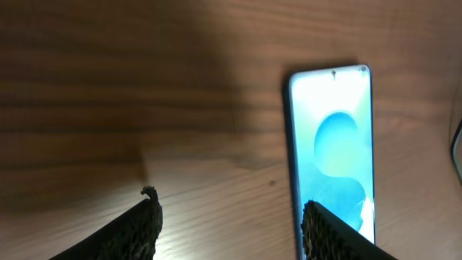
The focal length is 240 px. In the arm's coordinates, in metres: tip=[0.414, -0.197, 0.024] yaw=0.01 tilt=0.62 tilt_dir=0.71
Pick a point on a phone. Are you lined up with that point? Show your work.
Phone: at (328, 94)
Where the gripper would land, going straight down: (201, 190)
Offset right in the image ≈ 0.079 m
Offset up in the image ≈ 0.053 m
Image right, in the arm's axes = (cos(yaw), sin(yaw)) = (cos(0.01), sin(0.01)) = (1.000, 0.010)
Image up, in the arm's axes = (-sin(yaw), cos(yaw)) = (-0.010, 1.000)
Move = offset right × image right + offset up × image up = 0.079 × (1.000, 0.010) + 0.053 × (-0.010, 1.000) = (0.078, 0.054) m
Goal = tip + move = (0.414, -0.197) + (0.078, 0.054) = (0.492, -0.143) m
Length of the move = √(0.078² + 0.054²) = 0.095 m
Lined up (within 0.02 m)? 0.095 ≥ 0.02, so no
